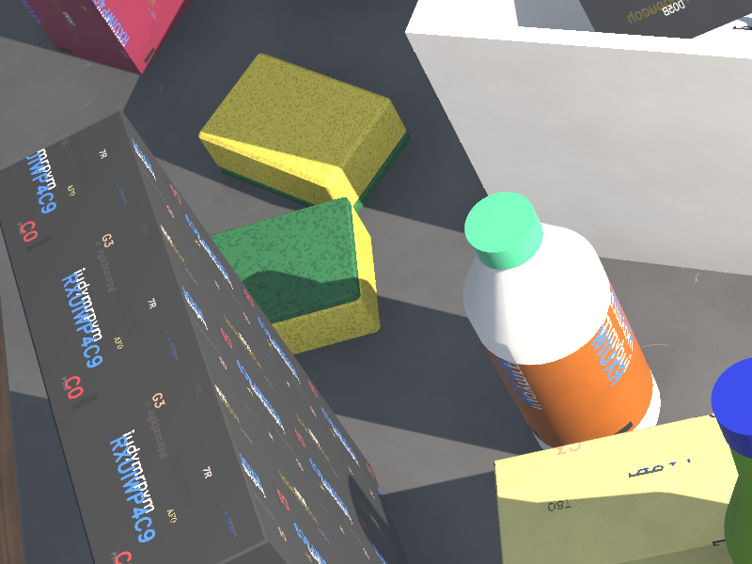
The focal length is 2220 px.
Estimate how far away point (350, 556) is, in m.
0.86
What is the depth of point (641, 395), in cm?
99.4
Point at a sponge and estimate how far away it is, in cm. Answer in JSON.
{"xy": [304, 134], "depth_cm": 113.7}
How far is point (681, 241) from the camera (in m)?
1.04
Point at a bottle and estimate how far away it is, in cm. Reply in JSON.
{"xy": [554, 326], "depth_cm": 92.5}
